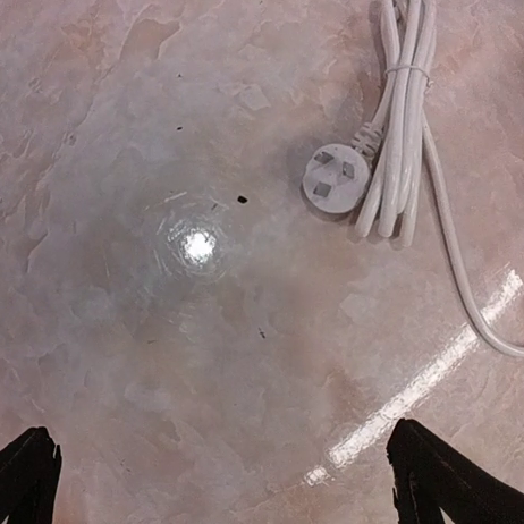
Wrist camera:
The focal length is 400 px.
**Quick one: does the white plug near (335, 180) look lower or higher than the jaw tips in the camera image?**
In the camera image, the white plug near (335, 180) appears higher than the jaw tips.

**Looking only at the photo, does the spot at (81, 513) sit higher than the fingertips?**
No.

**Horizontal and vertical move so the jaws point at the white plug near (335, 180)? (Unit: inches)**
Approximately 2.3 in right and 1.4 in up.

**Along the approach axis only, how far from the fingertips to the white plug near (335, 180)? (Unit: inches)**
Around 4.8 in forward.

